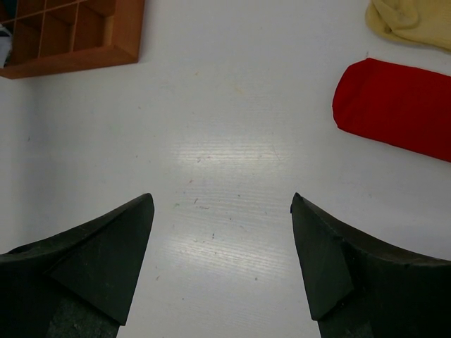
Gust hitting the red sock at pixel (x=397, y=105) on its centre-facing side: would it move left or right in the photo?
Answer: Right
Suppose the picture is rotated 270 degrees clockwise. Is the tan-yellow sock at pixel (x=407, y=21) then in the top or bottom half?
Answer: Top
